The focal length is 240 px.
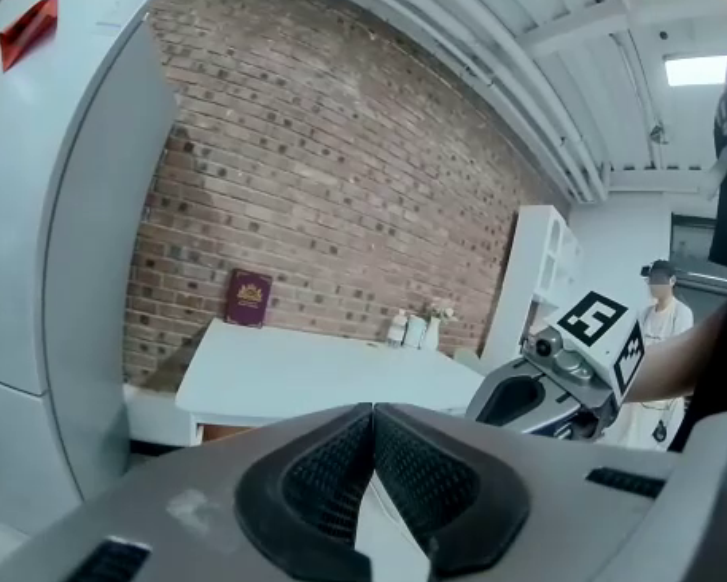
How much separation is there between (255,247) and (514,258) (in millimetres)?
1724

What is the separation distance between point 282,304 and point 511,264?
1.611m

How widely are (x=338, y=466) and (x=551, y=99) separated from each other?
2.086 m

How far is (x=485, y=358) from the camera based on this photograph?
1.682 m

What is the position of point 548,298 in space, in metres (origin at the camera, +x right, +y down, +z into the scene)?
(1.394, 0.059, 1.557)

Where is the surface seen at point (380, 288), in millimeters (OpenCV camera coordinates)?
(91, -12, 1247)

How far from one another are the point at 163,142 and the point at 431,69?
149.9 centimetres

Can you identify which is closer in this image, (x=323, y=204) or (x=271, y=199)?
(x=271, y=199)

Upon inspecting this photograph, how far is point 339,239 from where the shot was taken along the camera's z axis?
3.590 ft

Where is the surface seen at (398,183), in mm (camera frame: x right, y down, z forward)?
(181, -559, 1179)

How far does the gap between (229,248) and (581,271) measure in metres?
3.081

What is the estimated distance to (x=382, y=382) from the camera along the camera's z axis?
2.622 ft

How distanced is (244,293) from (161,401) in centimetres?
63.4

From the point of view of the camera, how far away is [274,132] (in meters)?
0.868

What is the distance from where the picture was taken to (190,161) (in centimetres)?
74.9

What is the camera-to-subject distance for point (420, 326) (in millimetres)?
1273

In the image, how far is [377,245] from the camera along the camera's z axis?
46.89 inches

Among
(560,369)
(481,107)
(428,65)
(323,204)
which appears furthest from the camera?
(481,107)

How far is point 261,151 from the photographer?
0.865m

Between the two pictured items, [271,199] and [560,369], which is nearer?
[560,369]

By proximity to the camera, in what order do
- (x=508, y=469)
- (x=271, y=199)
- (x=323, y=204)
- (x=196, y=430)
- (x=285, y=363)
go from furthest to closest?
(x=323, y=204) → (x=271, y=199) → (x=285, y=363) → (x=196, y=430) → (x=508, y=469)

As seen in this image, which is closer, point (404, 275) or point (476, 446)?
point (476, 446)

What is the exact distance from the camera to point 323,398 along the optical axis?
24.00 inches
